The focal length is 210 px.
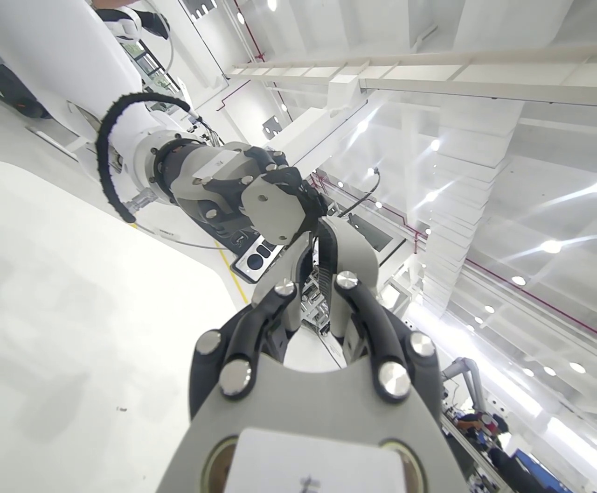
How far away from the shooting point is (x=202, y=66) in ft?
19.640

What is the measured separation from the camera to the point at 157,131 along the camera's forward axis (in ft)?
0.636

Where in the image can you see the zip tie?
(362, 198)

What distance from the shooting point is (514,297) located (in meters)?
4.505

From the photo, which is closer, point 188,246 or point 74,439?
point 74,439

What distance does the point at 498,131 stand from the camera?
9.255 ft

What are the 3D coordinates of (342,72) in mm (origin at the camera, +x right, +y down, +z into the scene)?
(482, -2942, 3857)

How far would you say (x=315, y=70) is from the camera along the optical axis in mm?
4415

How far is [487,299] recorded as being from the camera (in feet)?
17.018

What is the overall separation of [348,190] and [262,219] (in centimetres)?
692.3

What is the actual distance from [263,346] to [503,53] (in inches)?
137.47

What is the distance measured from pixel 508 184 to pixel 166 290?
4.753 m

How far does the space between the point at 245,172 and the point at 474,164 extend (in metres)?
4.243

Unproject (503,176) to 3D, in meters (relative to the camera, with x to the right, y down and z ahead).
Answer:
(3.131, -0.898, 3.477)

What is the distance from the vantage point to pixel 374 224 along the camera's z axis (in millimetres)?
6845

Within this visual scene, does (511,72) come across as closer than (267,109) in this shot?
Yes

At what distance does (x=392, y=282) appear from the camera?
6.685 metres
